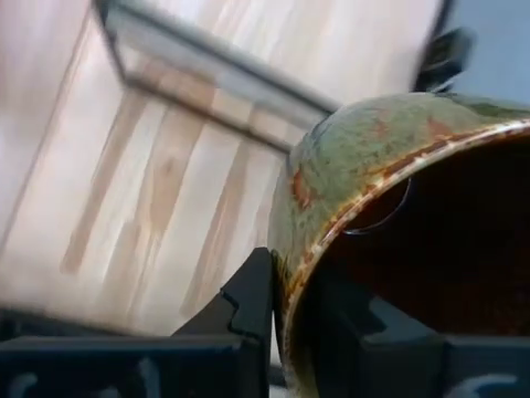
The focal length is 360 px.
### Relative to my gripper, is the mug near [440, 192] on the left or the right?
right

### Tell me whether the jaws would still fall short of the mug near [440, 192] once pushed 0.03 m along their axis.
yes

